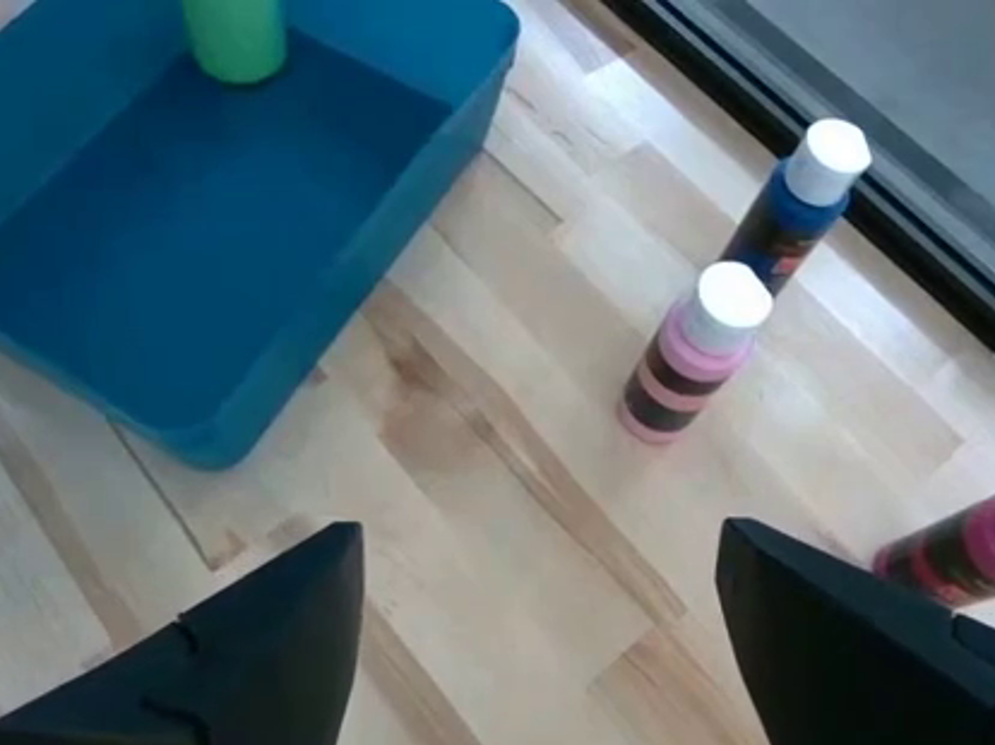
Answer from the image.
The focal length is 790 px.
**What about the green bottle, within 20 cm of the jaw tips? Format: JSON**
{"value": false}

